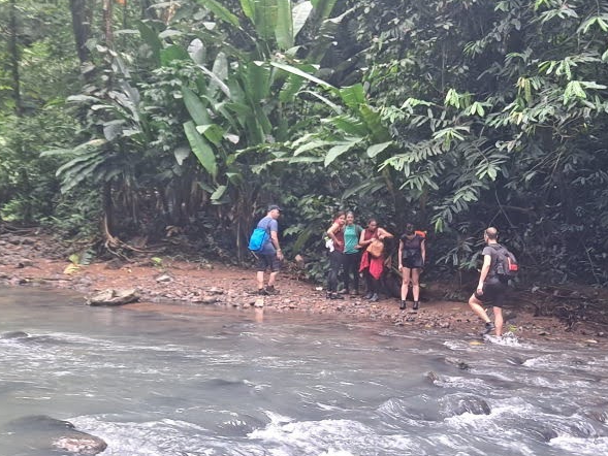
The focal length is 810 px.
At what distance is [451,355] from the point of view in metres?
11.2

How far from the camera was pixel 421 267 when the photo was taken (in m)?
14.4

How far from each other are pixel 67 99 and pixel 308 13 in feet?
19.4

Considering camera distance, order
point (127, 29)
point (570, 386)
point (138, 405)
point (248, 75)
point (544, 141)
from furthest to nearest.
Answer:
point (127, 29), point (248, 75), point (544, 141), point (570, 386), point (138, 405)

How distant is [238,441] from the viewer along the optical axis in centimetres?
725

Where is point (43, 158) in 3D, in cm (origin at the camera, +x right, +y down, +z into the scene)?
(-639, -168, 2070)

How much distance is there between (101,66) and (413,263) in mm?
8726

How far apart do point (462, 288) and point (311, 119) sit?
15.3 ft

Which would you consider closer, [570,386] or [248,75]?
[570,386]

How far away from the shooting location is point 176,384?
8.97 m

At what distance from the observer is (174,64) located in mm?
17426

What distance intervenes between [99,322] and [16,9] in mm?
10233

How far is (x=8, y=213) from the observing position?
70.9ft

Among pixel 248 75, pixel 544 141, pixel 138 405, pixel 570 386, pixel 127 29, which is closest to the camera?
pixel 138 405

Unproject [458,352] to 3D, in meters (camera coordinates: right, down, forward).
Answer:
(2.23, 1.79, 11.46)

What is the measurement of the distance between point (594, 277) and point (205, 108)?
8.43m

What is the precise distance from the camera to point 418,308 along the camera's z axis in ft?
47.1

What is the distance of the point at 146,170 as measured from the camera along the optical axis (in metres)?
18.0

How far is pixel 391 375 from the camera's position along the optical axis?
32.4 ft

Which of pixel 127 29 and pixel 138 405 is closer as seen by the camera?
pixel 138 405

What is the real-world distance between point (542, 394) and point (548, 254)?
6.11 meters

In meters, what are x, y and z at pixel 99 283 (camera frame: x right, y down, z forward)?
(-3.96, 1.10, 16.06)

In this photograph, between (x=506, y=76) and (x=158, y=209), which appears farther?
(x=158, y=209)
